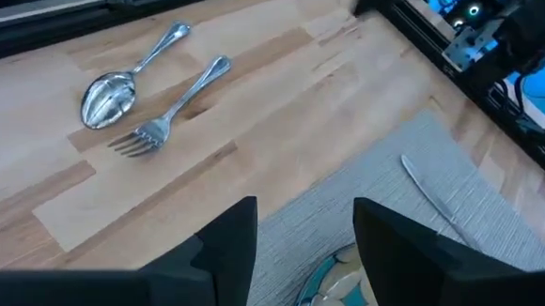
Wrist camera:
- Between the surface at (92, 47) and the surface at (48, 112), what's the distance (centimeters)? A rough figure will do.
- Roughly 9 cm.
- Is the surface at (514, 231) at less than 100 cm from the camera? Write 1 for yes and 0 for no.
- 1
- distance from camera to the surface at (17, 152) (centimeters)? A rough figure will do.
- Roughly 26 cm.
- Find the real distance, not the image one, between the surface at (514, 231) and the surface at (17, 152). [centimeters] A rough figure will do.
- Roughly 61 cm.
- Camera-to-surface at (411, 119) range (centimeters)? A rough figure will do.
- Roughly 47 cm.
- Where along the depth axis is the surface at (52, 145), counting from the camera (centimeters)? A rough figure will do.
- Roughly 27 cm.
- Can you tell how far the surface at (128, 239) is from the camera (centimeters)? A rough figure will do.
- Roughly 26 cm.
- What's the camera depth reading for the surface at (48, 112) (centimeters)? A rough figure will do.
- Roughly 28 cm.
